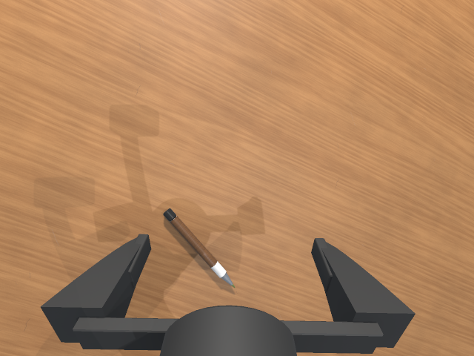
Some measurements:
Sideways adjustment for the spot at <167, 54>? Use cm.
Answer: 6.7 cm left
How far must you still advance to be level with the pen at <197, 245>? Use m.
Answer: approx. 0.056 m
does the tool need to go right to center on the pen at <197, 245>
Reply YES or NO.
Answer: NO
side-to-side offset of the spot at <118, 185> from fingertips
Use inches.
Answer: 4.4 in left
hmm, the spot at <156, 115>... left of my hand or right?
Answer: left
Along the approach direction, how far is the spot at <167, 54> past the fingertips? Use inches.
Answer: approx. 6.0 in
